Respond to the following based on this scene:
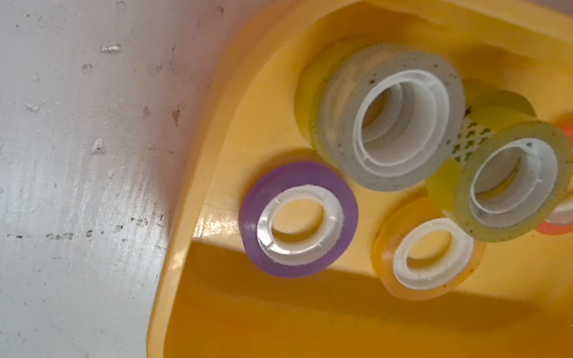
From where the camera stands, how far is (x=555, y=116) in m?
0.232

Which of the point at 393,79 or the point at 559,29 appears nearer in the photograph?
the point at 559,29

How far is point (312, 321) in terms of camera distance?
0.238 meters

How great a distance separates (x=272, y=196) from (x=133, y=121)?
0.066 meters

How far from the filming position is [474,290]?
0.883 feet

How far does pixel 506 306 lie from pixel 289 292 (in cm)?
12.9

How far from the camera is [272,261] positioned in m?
0.212

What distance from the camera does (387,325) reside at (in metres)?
0.259

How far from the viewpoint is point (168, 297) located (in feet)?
0.443

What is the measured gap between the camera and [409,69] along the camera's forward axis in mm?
159

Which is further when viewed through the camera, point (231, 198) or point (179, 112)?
point (231, 198)

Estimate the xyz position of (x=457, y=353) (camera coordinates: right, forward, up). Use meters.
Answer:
(0.089, 0.269, -0.089)

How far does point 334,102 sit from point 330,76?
11 mm

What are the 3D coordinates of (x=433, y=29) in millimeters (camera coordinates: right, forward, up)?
(53, 185, 53)

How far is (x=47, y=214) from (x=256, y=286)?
105mm

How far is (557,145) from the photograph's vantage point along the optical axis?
19.2 centimetres

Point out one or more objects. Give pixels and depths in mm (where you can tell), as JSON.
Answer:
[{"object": "tall yellow-green roll", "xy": [514, 178], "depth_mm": 207}, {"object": "small purple roll", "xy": [298, 218], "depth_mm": 214}, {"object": "yellow-orange roll", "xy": [427, 250], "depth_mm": 244}, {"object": "tall clear roll", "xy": [393, 117]}]

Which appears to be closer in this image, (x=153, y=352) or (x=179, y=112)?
(x=153, y=352)
